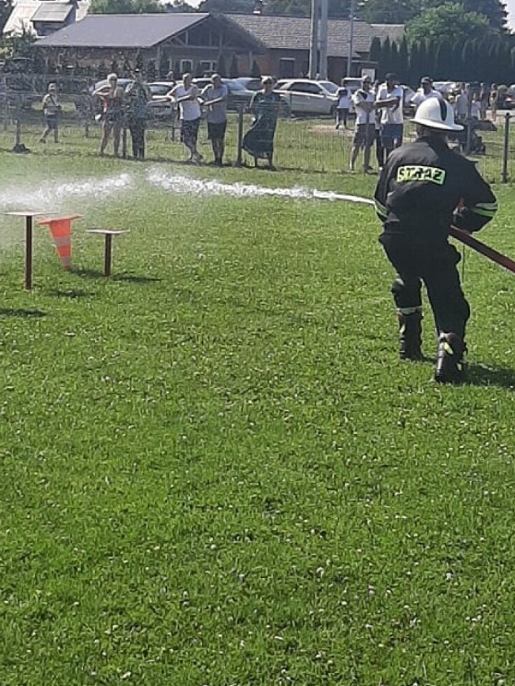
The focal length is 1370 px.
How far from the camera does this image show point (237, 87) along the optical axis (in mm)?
60209

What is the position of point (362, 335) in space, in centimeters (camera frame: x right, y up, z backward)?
(82, 6, -1070)

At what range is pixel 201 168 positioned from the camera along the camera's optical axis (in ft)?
88.6

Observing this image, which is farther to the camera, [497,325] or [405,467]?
[497,325]

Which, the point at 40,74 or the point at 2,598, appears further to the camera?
the point at 40,74

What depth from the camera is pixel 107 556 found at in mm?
5884

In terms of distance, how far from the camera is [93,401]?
8.32 m

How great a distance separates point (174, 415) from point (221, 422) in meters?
0.30

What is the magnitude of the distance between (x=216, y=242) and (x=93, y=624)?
10829 millimetres

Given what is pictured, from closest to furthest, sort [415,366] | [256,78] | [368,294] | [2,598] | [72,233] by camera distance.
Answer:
1. [2,598]
2. [415,366]
3. [368,294]
4. [72,233]
5. [256,78]

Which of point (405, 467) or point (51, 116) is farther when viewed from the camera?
point (51, 116)

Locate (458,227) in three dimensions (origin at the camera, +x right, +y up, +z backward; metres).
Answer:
(1.40, 0.81, -9.57)

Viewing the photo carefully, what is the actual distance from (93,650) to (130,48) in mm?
74744

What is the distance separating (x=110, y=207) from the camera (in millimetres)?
19276

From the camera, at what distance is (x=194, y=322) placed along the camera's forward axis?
1093 cm

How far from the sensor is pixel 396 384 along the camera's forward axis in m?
9.08

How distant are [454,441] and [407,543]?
5.62 feet

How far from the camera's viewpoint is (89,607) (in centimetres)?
533

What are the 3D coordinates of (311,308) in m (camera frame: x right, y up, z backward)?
(0.47, 0.30, -11.82)

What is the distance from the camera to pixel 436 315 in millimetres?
9442

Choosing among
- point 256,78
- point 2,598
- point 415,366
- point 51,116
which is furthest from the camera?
point 256,78

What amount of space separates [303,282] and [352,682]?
8.55 metres

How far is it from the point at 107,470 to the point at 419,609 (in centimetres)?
212
